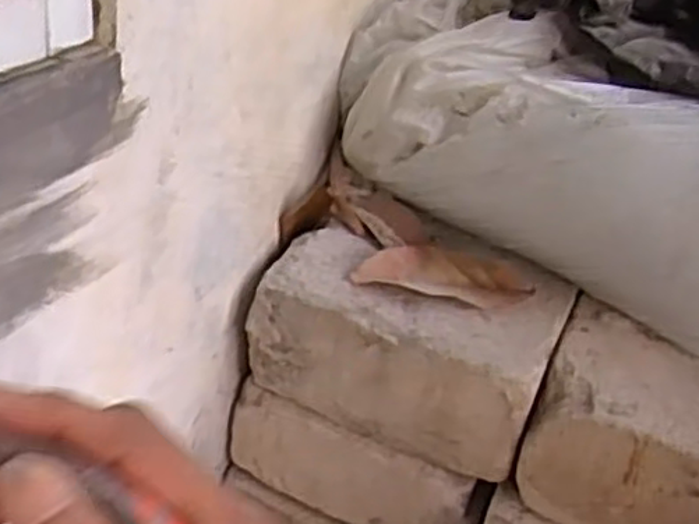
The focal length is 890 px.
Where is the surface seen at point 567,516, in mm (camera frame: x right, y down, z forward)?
(141, 165, 577)

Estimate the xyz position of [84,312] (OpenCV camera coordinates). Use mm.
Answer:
(-138, 27, 464)

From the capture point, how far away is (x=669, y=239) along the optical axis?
0.547 metres

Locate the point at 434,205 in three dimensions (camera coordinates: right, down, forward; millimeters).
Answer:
(62, -41, 646)

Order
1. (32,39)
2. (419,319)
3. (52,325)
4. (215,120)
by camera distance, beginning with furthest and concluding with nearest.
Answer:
1. (419,319)
2. (215,120)
3. (52,325)
4. (32,39)

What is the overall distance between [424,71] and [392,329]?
0.593 feet

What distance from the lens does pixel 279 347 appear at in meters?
0.615

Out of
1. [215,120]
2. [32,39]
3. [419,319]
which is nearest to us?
[32,39]

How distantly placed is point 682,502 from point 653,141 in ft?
0.730

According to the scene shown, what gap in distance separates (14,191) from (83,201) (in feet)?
0.163

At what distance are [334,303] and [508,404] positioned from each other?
0.131 m

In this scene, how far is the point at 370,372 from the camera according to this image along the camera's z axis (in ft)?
1.949

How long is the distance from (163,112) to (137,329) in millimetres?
131

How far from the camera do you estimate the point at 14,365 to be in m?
0.426

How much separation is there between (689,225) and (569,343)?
0.109 meters

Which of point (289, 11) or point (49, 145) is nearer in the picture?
point (49, 145)

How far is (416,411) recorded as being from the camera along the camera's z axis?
23.29 inches

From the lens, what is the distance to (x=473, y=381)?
22.16 inches

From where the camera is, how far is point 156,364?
548 millimetres

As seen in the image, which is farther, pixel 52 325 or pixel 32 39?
pixel 52 325

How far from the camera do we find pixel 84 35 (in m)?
0.402

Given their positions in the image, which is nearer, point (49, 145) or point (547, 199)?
point (49, 145)

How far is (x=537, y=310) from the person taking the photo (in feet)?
2.008
